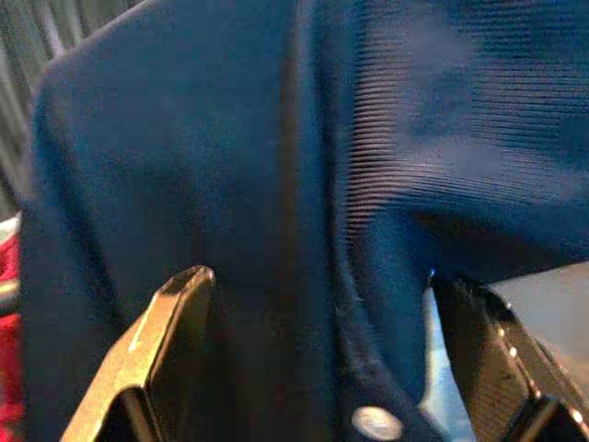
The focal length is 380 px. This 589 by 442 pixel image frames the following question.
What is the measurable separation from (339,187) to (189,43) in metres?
0.067

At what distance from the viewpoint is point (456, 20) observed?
0.082 meters

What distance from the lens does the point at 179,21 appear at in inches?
4.39

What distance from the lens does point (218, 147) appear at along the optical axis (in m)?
0.111

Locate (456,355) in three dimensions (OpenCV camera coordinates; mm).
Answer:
(41, 34, 93)

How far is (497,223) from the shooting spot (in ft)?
0.268

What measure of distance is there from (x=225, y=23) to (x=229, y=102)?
0.88 inches

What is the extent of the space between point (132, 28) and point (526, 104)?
0.116 meters

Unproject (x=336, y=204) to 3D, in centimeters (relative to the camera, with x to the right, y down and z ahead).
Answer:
(1.0, -0.4, 9.4)

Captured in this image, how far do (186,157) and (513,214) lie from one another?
92 millimetres

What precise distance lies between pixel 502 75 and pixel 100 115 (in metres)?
0.123

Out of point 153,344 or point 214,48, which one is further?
point 214,48

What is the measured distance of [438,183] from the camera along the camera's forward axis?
0.084m

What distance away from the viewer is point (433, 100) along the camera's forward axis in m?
0.087

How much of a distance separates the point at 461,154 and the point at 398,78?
0.024 meters

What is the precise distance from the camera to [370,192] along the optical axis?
89mm

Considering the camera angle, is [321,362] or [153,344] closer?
[153,344]

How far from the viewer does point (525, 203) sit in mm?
81

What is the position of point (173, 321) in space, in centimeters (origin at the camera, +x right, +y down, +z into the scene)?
(-2.6, 2.2, 7.9)

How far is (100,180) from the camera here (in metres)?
0.130
